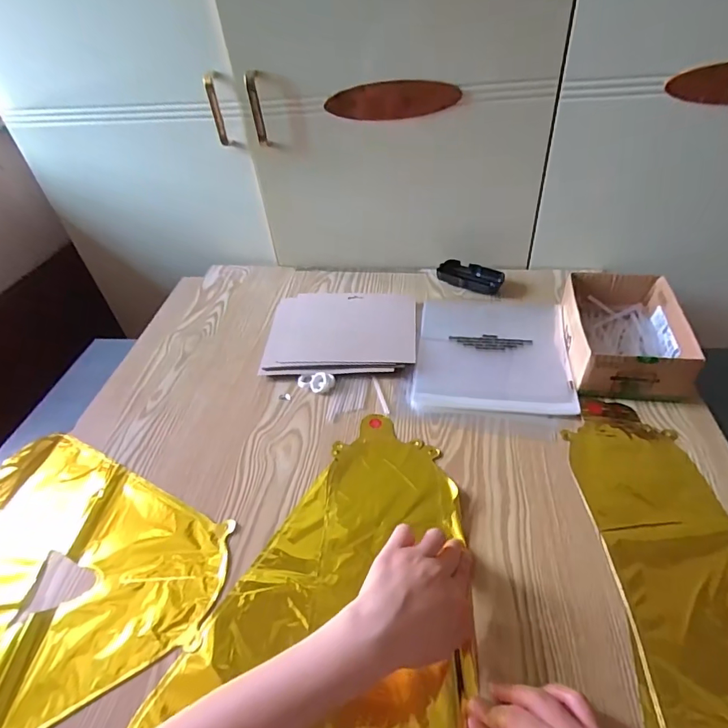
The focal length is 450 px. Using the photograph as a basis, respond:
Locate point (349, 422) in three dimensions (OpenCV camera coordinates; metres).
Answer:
(-0.019, 0.075, 0.576)

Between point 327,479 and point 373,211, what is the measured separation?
515 mm

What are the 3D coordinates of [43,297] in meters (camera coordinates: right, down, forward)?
(-0.720, -0.151, 1.013)

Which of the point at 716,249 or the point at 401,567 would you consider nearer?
the point at 401,567

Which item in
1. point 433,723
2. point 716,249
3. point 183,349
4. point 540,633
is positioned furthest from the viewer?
point 716,249

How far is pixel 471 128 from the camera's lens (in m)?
0.734

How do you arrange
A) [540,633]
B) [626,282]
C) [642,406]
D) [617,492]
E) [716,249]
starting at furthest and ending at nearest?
[716,249] → [626,282] → [642,406] → [617,492] → [540,633]

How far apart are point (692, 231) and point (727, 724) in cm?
79.5

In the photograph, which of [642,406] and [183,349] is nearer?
[642,406]

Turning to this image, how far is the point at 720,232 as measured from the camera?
2.648ft

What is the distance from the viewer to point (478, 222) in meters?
0.813

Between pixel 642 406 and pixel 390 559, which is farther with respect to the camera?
pixel 642 406

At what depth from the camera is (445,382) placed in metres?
0.606

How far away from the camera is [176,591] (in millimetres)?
433

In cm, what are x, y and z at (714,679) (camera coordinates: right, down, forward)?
(27.2, 24.5, 34.9)

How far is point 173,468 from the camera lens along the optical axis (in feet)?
1.787

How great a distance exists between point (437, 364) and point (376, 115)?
0.390 metres

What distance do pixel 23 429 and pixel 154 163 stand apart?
770mm

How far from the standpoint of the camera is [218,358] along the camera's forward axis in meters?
0.692

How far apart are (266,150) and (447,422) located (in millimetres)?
525

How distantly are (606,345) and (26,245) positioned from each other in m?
1.381

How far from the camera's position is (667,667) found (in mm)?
357

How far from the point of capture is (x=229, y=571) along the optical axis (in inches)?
17.53
